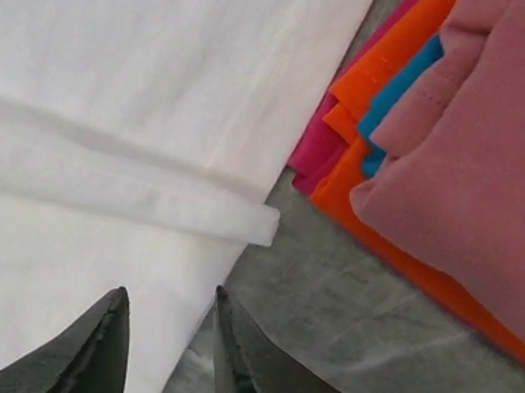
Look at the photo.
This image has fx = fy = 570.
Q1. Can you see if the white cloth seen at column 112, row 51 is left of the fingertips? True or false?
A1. true

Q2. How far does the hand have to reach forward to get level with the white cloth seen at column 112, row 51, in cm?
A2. Still 9 cm.

